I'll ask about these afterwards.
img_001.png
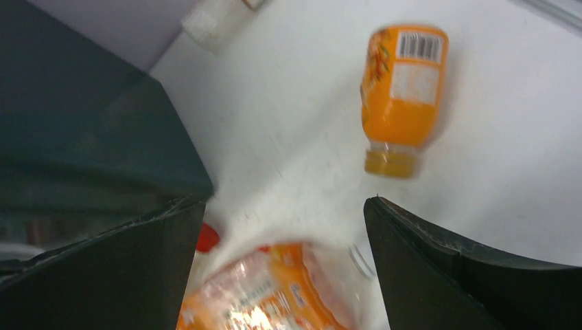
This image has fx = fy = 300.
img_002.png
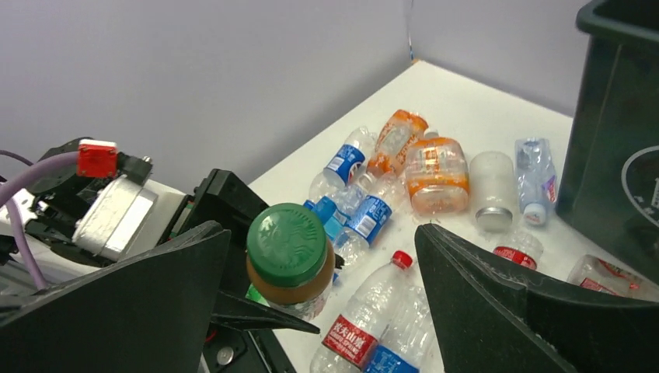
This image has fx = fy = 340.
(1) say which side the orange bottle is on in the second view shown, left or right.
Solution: right
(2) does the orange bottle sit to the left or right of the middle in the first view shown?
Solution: right
